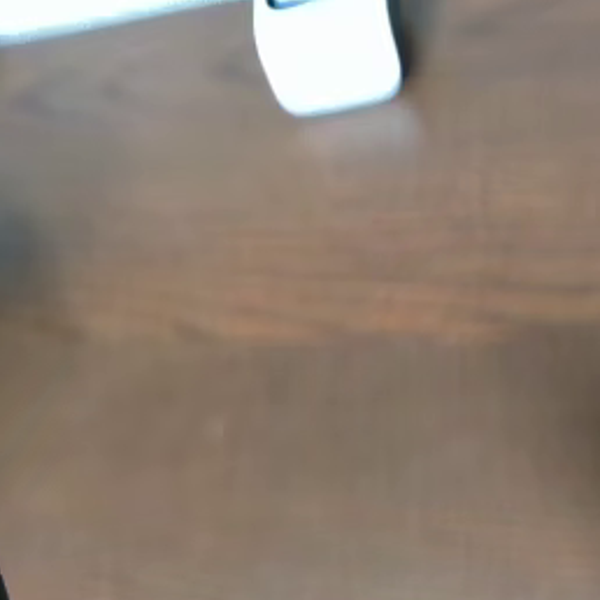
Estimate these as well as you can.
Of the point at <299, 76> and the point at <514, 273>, the point at <299, 76> is higher.
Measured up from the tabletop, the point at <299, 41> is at 6 centimeters.
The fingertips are 23 centimeters off the tabletop.
